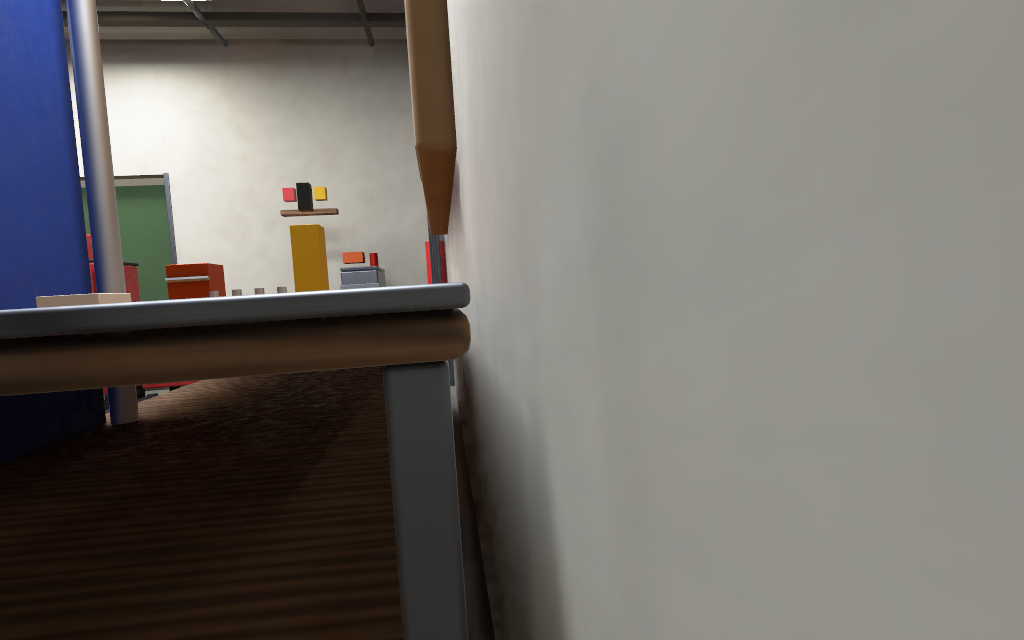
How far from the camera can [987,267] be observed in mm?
76

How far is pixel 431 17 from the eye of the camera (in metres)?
1.526

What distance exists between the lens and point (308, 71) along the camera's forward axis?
656.5 centimetres

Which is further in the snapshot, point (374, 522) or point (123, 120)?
point (123, 120)

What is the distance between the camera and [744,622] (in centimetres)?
14.9

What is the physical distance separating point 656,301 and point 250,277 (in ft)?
23.706

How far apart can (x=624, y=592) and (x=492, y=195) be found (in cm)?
54.9

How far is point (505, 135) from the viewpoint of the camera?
54.8cm

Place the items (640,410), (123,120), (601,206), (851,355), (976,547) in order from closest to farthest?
(976,547), (851,355), (640,410), (601,206), (123,120)

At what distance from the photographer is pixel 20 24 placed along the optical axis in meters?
1.952

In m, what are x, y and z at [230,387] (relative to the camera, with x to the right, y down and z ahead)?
(-1.647, 0.395, 3.077)

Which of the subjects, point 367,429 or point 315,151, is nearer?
point 367,429

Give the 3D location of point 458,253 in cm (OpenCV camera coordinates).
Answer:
(-20.4, -25.4, 201.1)

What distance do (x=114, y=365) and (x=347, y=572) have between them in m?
0.565

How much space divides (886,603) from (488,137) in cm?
68.5

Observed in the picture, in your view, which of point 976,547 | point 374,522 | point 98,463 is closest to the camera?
point 976,547

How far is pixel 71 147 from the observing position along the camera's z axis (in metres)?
2.182

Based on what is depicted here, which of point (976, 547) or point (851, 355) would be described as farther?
point (851, 355)

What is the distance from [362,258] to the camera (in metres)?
5.944

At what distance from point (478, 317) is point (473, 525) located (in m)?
1.248

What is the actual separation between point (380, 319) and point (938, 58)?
1.604 ft

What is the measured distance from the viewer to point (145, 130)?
6.348 m

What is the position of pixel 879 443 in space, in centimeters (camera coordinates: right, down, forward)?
(6.8, 2.3, 9.7)
